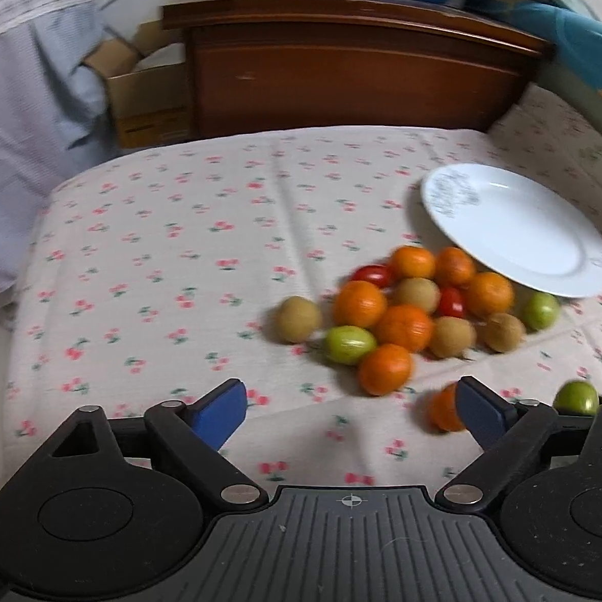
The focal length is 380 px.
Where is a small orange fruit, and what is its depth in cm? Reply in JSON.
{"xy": [384, 371], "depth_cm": 20.2}
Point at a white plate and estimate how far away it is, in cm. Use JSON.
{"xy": [525, 233], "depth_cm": 34.3}
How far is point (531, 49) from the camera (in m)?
0.39
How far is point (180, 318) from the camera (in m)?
0.24
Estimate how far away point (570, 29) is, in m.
0.35
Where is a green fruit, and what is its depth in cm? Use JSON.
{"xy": [347, 345], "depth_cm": 21.7}
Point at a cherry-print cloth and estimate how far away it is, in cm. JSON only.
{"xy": [163, 258], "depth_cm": 26.8}
